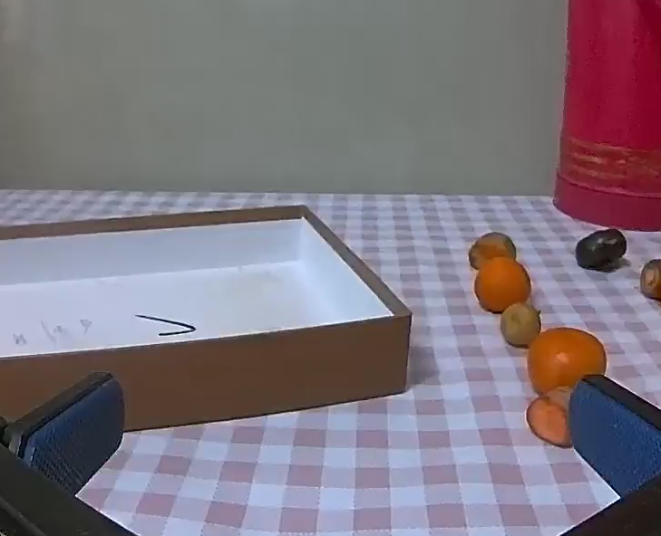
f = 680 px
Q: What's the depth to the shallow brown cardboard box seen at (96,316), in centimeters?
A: 43 centimeters.
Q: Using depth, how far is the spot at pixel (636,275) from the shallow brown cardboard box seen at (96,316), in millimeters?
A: 402 millimeters.
